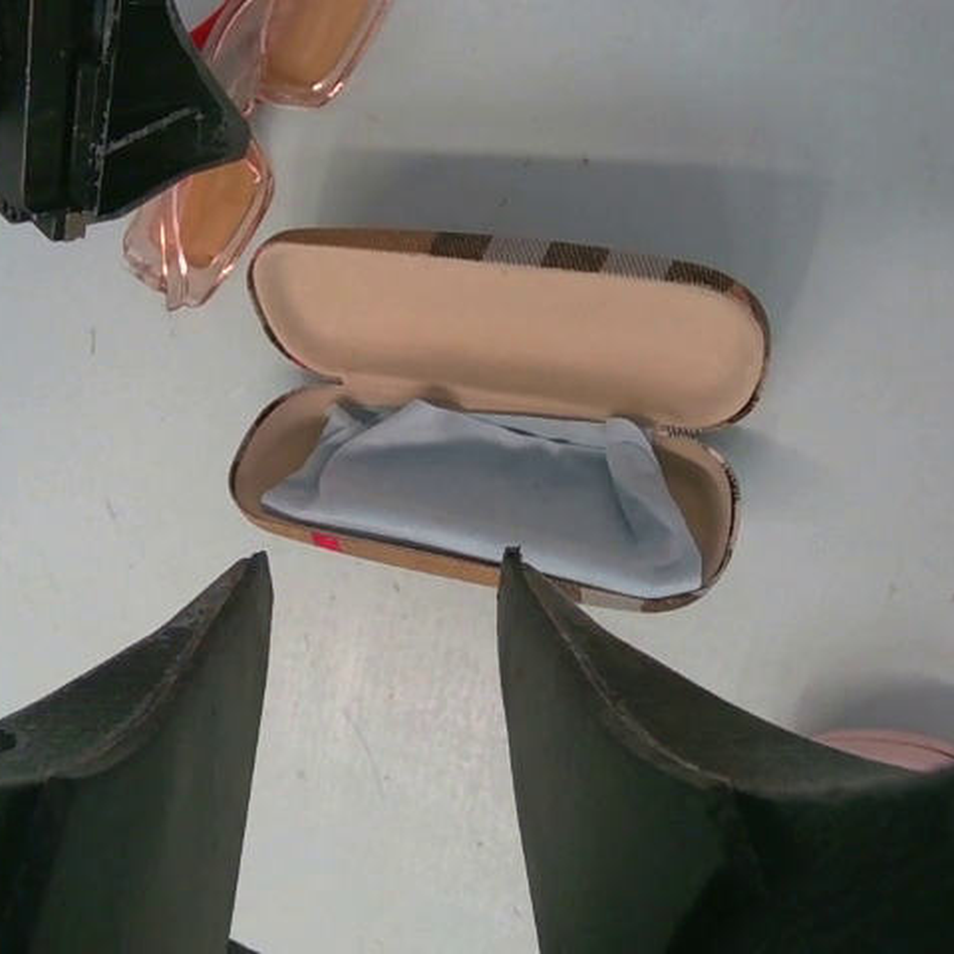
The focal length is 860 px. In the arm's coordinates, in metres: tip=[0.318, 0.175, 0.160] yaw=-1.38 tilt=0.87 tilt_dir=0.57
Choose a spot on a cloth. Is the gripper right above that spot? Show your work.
Cloth: pixel (468, 485)
Going straight down, the gripper lands at: (548, 491)
Offset right in the image ≈ -0.025 m
Offset up in the image ≈ 0.002 m
Image right, in the arm's axes = (cos(yaw), sin(yaw)) = (cos(-1.38), sin(-1.38)) = (0.190, -0.982)
Image up, in the arm's axes = (-sin(yaw), cos(yaw)) = (0.982, 0.190)
Move = offset right · image right + offset up · image up = -0.025 · (0.190, -0.982) + 0.002 · (0.982, 0.190) = (-0.003, 0.025) m
Goal = tip + move = (0.318, 0.175) + (-0.003, 0.025) = (0.315, 0.200) m
Distance to move = √((-0.003)² + 0.025²) = 0.025 m
Lined up (within 0.02 m)? 0.025 ≥ 0.02, so no
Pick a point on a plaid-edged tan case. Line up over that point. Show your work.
Plaid-edged tan case: pixel (479, 322)
Going straight down, the gripper lands at: (548, 491)
Offset right in the image ≈ -0.021 m
Offset up in the image ≈ 0.052 m
Image right, in the arm's axes = (cos(yaw), sin(yaw)) = (cos(-1.38), sin(-1.38)) = (0.190, -0.982)
Image up, in the arm's axes = (-sin(yaw), cos(yaw)) = (0.982, 0.190)
Move = offset right · image right + offset up · image up = -0.021 · (0.190, -0.982) + 0.052 · (0.982, 0.190) = (0.047, 0.031) m
Goal = tip + move = (0.318, 0.175) + (0.047, 0.031) = (0.365, 0.206) m
Distance to move = √(0.047² + 0.031²) = 0.056 m
Already lined up (within 0.02 m)? 0.056 ≥ 0.02, so no
